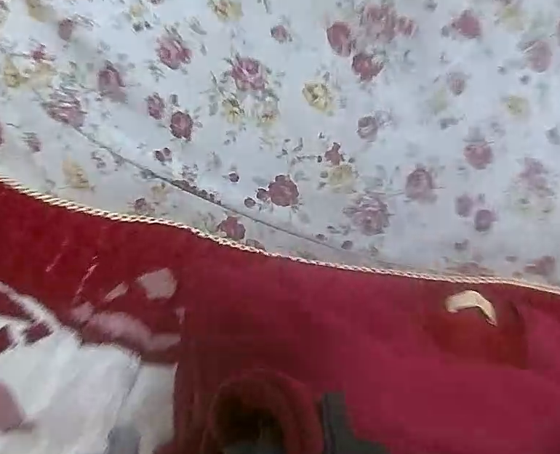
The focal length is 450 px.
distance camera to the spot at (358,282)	0.331m
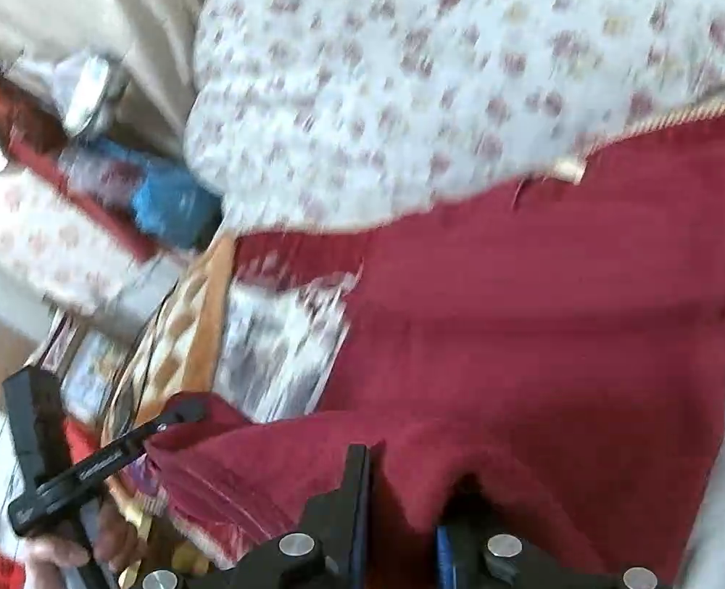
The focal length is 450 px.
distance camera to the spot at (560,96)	0.398m
